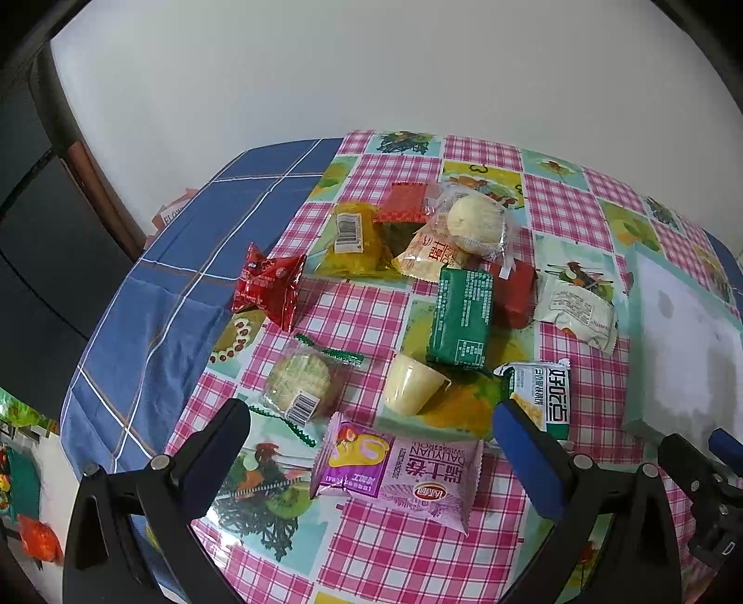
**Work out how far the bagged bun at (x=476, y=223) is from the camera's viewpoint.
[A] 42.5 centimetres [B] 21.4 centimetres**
B

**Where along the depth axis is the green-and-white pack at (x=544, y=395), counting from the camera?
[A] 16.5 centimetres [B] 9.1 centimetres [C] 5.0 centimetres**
A

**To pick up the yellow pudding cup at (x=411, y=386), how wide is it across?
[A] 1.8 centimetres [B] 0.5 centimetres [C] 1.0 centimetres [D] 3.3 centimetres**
D

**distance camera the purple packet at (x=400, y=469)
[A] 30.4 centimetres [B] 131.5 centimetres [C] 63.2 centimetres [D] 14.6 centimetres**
D

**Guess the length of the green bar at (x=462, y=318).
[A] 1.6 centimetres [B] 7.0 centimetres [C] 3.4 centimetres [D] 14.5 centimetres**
B

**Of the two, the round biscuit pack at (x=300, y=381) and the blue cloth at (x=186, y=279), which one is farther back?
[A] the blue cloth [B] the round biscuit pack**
A

